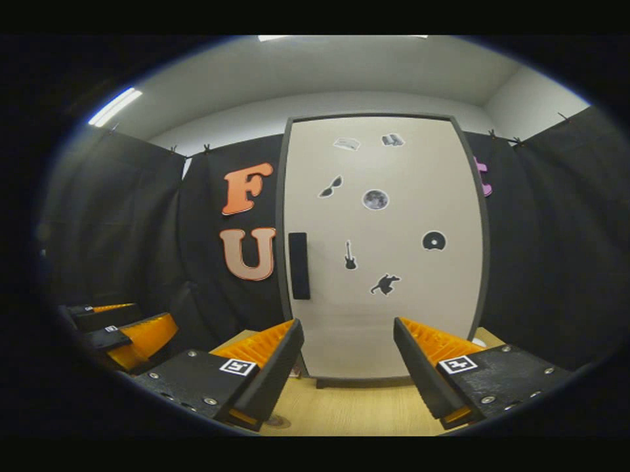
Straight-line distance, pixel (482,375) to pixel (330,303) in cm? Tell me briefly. It comes to 29.9 centimetres.
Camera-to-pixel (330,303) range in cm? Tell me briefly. 33.2 centimetres.
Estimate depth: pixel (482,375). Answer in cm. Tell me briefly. That's 4.3 centimetres.
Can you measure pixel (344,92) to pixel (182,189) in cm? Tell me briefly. That's roughly 139.6 centimetres.
